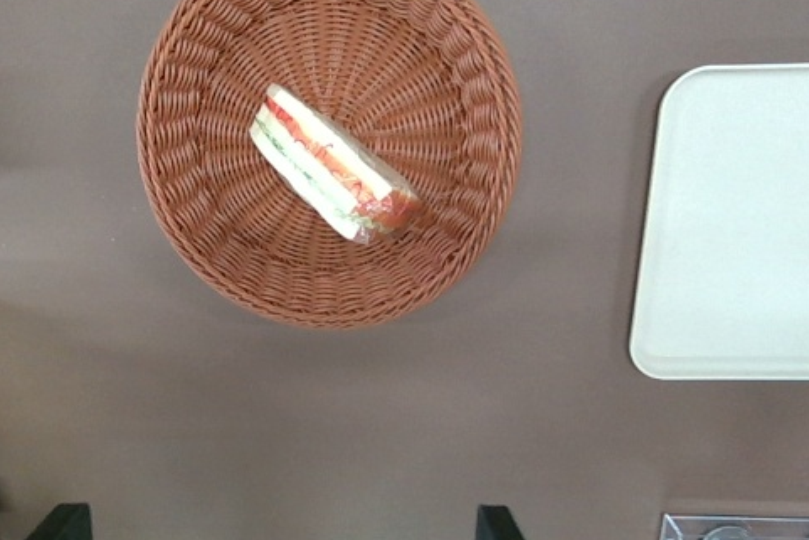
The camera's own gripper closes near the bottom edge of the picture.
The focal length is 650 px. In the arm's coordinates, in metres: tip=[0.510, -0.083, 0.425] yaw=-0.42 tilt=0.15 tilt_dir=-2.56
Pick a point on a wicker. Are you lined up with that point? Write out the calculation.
Wicker: at (342, 19)
Where the gripper would land: (359, 226)
Gap right in the picture ≈ -0.014 m
Gap up in the picture ≈ 0.166 m
Picture right, in the arm's axes = (cos(yaw), sin(yaw)) = (cos(-0.42), sin(-0.42)) = (0.913, -0.408)
Picture up, in the arm's axes = (-sin(yaw), cos(yaw)) = (0.408, 0.913)
Move = gap right × picture right + gap up × picture up = -0.014 × (0.913, -0.408) + 0.166 × (0.408, 0.913) = (0.055, 0.157) m
Goal = tip + move = (0.510, -0.083) + (0.055, 0.157) = (0.565, 0.074) m
Distance to move = √(0.055² + 0.157²) = 0.166 m
Lined up (within 0.02 m)? 0.166 ≥ 0.02, so no
